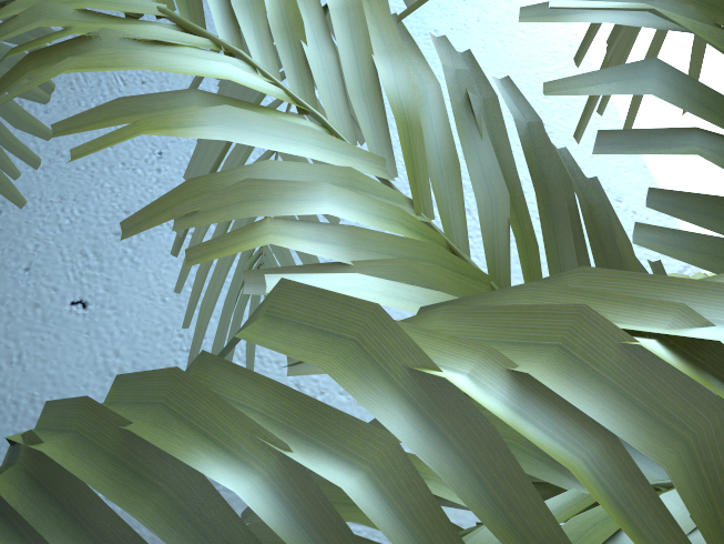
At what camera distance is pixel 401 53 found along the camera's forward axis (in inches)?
13.8

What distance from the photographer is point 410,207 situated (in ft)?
1.13

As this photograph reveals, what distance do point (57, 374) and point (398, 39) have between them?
66 cm

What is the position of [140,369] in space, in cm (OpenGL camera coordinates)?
(-21, -9, -93)

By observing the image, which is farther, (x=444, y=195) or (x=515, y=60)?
(x=515, y=60)

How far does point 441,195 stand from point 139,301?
0.68m

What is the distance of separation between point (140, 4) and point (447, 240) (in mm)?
144

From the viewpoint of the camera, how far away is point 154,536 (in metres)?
0.83

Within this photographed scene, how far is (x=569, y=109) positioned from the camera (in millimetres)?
1294

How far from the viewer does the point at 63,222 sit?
3.39 ft

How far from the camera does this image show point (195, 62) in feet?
1.11

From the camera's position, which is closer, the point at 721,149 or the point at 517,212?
the point at 721,149

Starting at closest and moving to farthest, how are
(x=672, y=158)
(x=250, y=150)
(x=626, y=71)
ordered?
(x=626, y=71), (x=250, y=150), (x=672, y=158)

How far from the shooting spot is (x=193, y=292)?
0.75 meters

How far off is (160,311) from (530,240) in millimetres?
683

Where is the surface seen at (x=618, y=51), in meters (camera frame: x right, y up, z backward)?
(0.12, 0.10, -0.44)

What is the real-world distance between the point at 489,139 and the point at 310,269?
86mm

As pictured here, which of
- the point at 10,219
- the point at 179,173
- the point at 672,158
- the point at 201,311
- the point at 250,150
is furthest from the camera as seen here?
the point at 672,158

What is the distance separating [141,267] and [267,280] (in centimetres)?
73

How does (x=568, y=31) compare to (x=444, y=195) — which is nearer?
(x=444, y=195)

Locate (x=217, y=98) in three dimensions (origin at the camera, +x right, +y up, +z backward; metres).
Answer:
(-0.05, 0.06, -0.34)

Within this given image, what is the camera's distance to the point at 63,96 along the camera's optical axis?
116cm

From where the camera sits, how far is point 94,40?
0.34 metres
